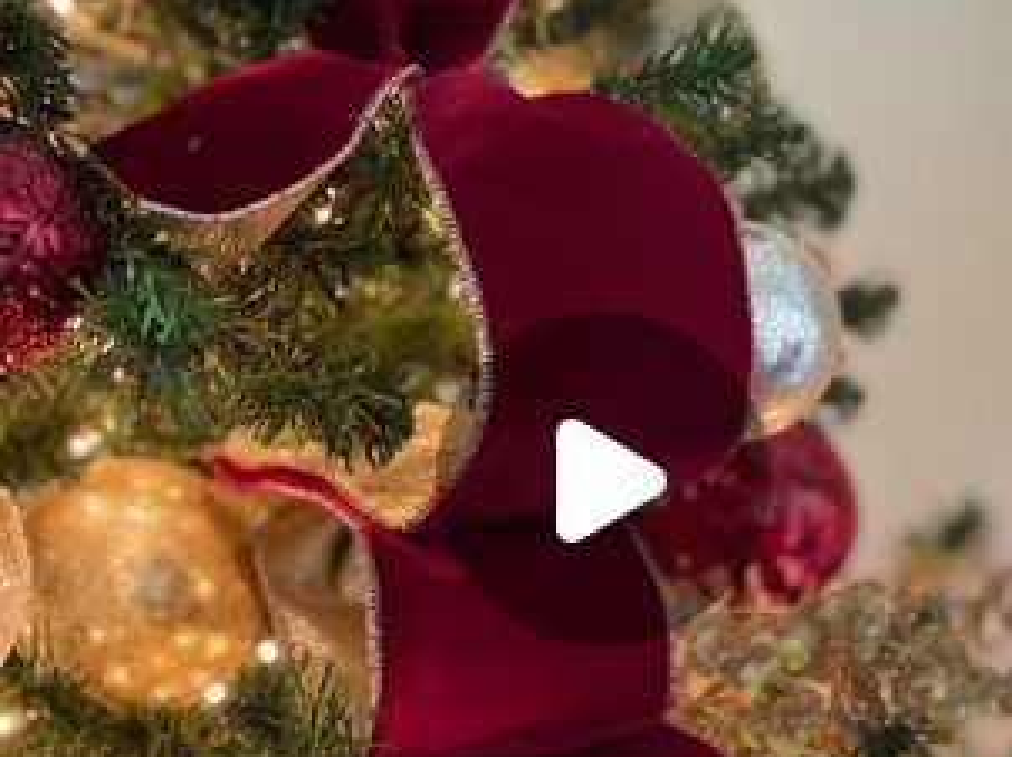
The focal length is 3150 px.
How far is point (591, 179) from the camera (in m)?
0.994
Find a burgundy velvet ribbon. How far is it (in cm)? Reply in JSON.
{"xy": [490, 554], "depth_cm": 103.8}
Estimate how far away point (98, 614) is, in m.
1.144
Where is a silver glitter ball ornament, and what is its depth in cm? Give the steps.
Pixel: (789, 326)
Edge pixels: (775, 229), (792, 420)
Size in the image = sqrt((792 - 775)**2 + (420 - 229)**2) = 192 px
Physical size ~ 6.6 cm
Distance from the camera = focal length * physical size / size in the image = 3150 * 6.6 / 192 = 108.3 cm
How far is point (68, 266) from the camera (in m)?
0.967
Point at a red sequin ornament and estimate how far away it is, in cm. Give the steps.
Pixel: (759, 524)
Edge pixels: (658, 564), (849, 484)
Size in the image = sqrt((849 - 658)**2 + (564 - 484)**2) = 207 px
Physical size ~ 8.4 cm
Distance from the camera = focal length * physical size / size in the image = 3150 * 8.4 / 207 = 127.8 cm
